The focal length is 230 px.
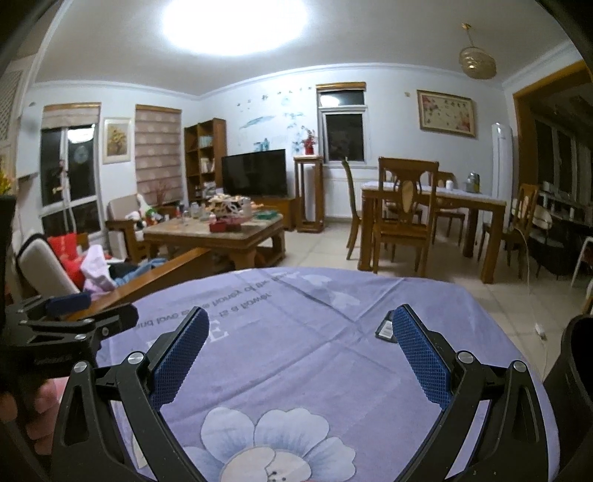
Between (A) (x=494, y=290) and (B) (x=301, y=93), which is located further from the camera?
(B) (x=301, y=93)

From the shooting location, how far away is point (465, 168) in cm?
263.3

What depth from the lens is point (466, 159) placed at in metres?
2.59

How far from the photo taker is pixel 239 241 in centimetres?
165.2

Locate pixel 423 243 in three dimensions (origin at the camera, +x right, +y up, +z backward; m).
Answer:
(0.920, 0.031, -1.523)

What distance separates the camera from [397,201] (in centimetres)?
150.6

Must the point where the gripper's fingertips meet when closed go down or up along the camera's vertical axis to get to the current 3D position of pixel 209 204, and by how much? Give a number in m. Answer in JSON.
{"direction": "up", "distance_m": 0.494}

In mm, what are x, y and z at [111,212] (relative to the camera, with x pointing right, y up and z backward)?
(-2519, 476, -2305)

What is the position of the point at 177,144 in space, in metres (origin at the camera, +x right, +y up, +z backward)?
(-2.147, 1.826, -3.368)

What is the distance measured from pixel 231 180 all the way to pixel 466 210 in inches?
142.57

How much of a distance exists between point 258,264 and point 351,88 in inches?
117.61

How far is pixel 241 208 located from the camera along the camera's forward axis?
218.3 cm

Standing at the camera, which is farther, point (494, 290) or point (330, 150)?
point (330, 150)

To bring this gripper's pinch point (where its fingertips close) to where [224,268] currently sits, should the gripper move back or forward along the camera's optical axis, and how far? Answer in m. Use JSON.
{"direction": "forward", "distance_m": 1.765}

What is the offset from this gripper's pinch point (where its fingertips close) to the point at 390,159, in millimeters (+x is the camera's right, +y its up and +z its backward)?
(594, 607, -1210)

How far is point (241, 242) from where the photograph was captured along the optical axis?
5.414 ft

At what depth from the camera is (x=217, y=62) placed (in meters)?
2.45

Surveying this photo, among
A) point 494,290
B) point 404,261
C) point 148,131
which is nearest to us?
point 494,290

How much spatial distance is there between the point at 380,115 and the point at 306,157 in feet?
4.44

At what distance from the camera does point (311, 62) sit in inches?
108.61

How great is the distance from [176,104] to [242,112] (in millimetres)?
1280

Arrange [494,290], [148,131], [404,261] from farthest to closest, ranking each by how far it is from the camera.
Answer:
1. [148,131]
2. [404,261]
3. [494,290]

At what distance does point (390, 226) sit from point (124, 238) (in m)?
2.94

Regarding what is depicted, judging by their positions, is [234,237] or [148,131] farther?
[148,131]

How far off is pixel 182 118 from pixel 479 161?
16.614ft

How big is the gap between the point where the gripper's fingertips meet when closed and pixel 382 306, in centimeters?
20.0

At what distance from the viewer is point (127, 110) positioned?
227.3 cm
